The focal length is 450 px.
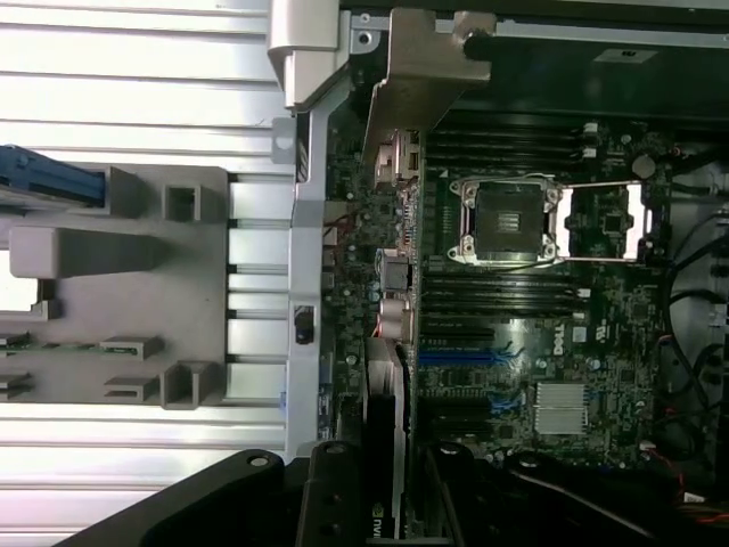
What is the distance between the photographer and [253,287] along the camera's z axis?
0.396 m

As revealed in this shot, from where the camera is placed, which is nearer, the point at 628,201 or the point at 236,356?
the point at 628,201

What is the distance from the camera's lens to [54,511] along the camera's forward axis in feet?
1.315

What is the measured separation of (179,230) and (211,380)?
131 millimetres

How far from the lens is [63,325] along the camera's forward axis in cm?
38.6

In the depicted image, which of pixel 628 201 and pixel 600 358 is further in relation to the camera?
pixel 600 358

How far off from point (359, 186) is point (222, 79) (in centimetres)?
15.3

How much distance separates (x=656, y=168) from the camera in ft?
1.246

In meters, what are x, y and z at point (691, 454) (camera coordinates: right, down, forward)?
(0.284, 0.152, 0.383)

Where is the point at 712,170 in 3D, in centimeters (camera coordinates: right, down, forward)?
(31.5, -9.8, 40.0)

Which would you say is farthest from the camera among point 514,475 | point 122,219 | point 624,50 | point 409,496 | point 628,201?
point 122,219

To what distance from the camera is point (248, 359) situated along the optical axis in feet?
1.312

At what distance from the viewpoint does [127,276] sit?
0.387 m

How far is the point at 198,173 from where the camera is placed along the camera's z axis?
0.383 m

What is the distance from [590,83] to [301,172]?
21.5 cm

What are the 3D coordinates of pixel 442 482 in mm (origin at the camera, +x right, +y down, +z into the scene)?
(16, 41, 91)

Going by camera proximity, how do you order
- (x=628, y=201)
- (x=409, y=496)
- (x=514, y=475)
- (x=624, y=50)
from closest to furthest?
(x=514, y=475)
(x=409, y=496)
(x=624, y=50)
(x=628, y=201)

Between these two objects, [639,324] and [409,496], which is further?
[639,324]

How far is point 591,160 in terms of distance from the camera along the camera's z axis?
37.6cm

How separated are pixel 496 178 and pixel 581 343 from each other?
6.34 inches

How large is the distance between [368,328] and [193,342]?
0.154m

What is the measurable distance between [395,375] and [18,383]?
1.307 feet

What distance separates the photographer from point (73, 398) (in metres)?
0.389
